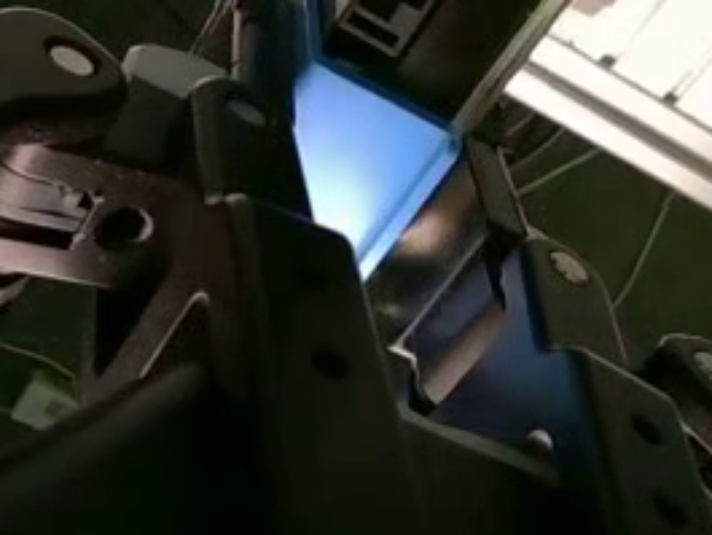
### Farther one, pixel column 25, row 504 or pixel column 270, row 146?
pixel column 270, row 146

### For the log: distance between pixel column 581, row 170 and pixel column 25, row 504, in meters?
1.531 m

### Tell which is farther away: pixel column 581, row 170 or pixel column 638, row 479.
pixel column 581, row 170

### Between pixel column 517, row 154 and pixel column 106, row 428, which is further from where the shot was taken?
pixel column 517, row 154

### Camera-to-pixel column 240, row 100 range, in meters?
0.115 m

